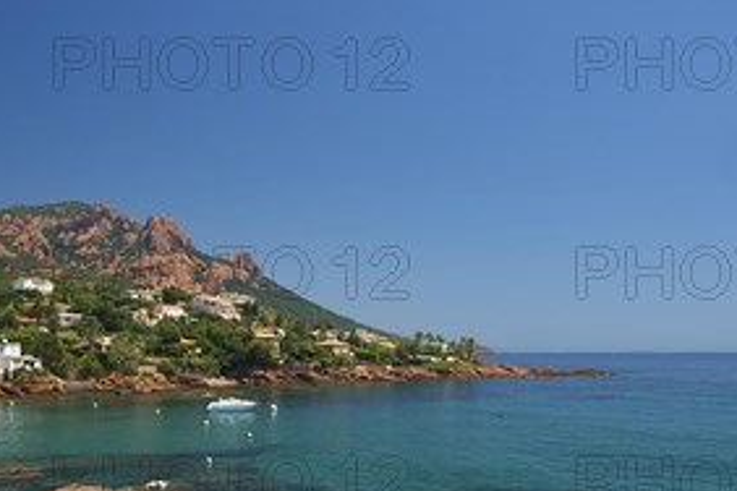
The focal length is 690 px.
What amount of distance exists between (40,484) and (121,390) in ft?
148

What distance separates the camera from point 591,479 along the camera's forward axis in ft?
88.6

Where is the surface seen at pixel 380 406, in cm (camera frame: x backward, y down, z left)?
(-6253, 1534, -91)

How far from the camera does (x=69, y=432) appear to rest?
125 feet

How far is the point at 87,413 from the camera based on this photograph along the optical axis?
1876 inches

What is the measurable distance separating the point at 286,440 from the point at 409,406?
2654cm

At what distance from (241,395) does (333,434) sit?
96.1 ft

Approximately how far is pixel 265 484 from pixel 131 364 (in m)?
53.5

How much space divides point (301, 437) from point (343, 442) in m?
3.38

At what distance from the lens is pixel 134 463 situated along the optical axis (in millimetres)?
28605

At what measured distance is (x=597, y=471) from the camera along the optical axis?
2880cm

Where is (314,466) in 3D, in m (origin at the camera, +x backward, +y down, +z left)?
(-29.17, 9.93, 2.43)

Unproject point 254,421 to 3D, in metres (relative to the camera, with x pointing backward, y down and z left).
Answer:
(-46.82, 12.77, 8.17)

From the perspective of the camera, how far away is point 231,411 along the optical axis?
52.0 meters

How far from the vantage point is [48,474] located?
83.2 feet

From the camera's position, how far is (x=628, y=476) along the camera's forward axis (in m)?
27.4

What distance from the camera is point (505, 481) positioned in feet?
86.4

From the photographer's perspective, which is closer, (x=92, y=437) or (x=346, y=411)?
(x=92, y=437)

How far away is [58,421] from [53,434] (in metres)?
6.42
